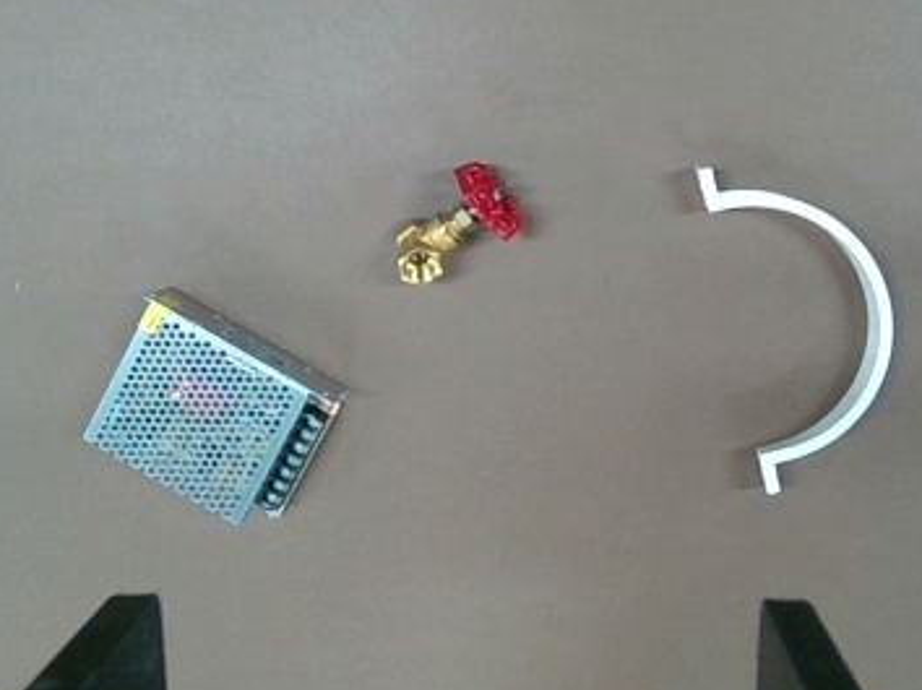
What's the remaining forward stroke to the red-handled brass valve? Answer: 41.1 cm
in my own camera frame should I move up or down so I'm pointing straight at the red-handled brass valve Answer: Up
